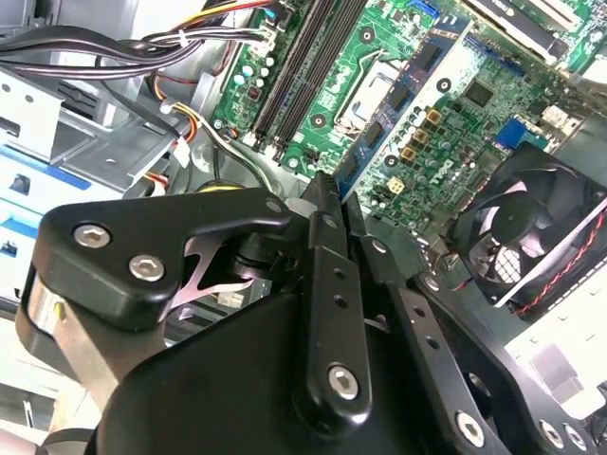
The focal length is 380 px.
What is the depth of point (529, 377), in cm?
9.5
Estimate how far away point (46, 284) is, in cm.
7.3
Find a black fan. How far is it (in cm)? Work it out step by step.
Location: (536, 199)
Edge pixels: (478, 284), (572, 168)
Apparent span = sqrt((572 - 478)^2 + (284 - 168)^2) = 149 px
Actual span: about 9.3 cm
Depth = focal length * actual span / apparent span = 380 * 9.3 / 149 = 23.7 cm
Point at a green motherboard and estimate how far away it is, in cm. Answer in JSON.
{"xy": [498, 90], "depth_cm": 30.5}
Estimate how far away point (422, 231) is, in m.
0.37
